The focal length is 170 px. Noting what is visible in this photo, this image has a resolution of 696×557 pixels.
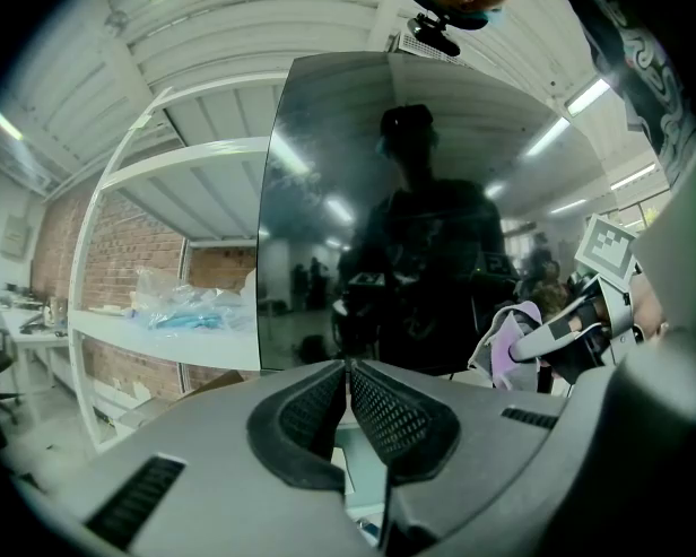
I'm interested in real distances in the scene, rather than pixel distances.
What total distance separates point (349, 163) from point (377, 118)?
11.5 centimetres

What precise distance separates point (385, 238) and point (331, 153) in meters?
0.151

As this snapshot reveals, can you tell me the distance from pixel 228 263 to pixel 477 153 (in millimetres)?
1125

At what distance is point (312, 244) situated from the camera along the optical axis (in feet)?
0.674

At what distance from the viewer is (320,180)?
21.0 centimetres

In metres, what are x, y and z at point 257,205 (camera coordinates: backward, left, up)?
(-0.551, 0.334, 0.269)

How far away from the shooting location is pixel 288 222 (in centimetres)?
20.6

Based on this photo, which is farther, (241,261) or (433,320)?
(241,261)

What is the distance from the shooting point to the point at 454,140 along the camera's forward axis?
20.9 cm

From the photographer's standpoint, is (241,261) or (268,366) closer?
(268,366)

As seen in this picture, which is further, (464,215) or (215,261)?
(215,261)

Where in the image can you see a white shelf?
(157,336)

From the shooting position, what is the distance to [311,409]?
0.071m

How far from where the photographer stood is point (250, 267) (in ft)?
2.892

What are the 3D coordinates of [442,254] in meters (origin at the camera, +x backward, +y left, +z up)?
(-0.206, -0.124, 0.031)

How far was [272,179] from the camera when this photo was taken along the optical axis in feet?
0.689

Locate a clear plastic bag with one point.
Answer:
(191, 311)

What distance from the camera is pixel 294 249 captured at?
0.671ft

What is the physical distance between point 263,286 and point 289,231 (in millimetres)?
78
